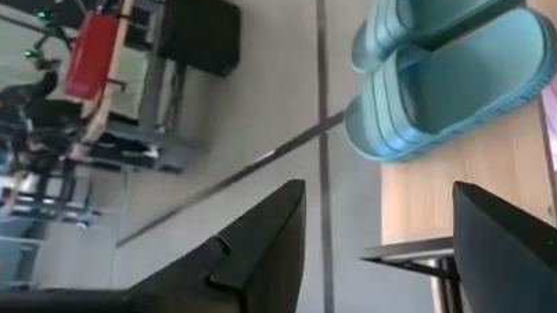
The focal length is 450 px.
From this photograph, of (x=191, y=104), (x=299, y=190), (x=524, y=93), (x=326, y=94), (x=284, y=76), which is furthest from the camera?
(x=191, y=104)

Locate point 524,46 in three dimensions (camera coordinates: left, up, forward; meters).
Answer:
(-0.208, 0.093, 0.350)

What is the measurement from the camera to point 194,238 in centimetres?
349.9

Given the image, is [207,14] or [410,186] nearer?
[410,186]

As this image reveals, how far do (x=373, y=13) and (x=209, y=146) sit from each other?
3.259 metres

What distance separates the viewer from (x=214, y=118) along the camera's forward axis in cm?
374.4

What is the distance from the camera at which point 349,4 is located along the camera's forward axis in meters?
2.489

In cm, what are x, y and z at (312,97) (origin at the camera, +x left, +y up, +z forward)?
(-20.0, 34.1, 258.4)

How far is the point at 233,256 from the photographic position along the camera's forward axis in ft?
0.227

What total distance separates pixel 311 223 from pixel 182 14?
2.053 m

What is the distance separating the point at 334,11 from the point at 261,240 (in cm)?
269.3

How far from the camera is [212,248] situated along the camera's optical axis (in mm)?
72

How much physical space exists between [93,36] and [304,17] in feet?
5.168

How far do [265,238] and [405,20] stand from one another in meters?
0.433

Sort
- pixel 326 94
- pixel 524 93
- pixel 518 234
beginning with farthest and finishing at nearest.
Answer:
pixel 326 94 → pixel 524 93 → pixel 518 234

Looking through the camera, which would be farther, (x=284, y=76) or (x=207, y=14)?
(x=207, y=14)

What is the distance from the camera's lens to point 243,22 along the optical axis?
12.275 feet

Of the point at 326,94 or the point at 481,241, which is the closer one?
the point at 481,241

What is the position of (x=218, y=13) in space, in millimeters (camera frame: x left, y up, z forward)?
(476, 1151, 3633)

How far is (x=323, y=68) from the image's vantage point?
2.556 m

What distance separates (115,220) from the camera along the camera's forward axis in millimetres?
5337

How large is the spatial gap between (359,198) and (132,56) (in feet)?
7.869

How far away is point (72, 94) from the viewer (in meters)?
3.371
